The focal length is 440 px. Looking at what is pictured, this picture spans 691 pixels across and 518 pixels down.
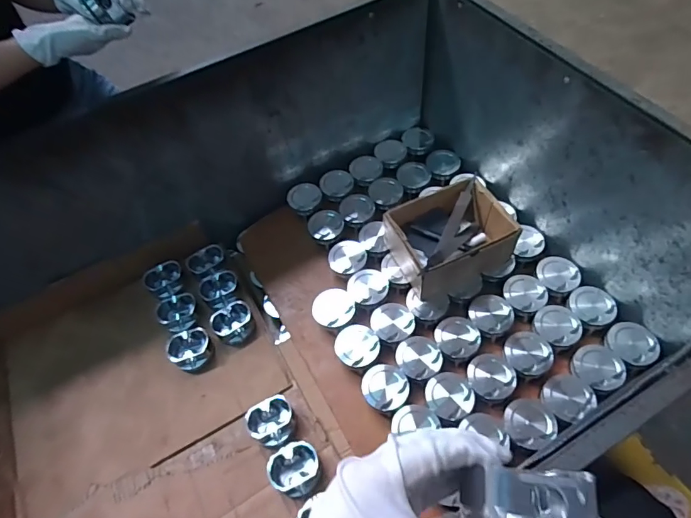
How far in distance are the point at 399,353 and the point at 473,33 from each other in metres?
0.56

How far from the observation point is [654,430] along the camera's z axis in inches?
40.11

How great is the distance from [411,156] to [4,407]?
94.5 cm

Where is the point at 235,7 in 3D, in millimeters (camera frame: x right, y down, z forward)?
(-466, -1066, 1890)

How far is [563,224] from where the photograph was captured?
0.80 metres

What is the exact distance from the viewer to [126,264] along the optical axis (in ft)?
2.94

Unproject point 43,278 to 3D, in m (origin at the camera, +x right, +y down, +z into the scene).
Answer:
(-0.580, 0.037, 0.853)

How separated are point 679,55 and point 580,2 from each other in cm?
41.1

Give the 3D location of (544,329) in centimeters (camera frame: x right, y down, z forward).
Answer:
(34.0, 12.0, 75.9)

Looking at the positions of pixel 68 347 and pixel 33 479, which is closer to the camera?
pixel 33 479

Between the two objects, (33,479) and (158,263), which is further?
(158,263)

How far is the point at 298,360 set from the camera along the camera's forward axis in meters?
0.82

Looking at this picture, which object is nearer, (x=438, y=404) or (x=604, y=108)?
(x=604, y=108)

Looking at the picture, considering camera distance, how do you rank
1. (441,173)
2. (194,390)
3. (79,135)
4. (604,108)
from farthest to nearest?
(441,173) > (194,390) > (79,135) > (604,108)

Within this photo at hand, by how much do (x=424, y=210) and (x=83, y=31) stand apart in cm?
59.6

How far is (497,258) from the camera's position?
0.81m

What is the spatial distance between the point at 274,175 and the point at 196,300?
0.30 metres

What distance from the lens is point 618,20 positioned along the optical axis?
166.2cm

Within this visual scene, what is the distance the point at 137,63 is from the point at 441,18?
4.367 ft

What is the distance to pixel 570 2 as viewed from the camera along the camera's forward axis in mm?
1713

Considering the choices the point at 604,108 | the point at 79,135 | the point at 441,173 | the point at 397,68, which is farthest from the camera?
the point at 441,173

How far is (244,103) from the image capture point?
0.79 meters

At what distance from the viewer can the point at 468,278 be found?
2.650ft
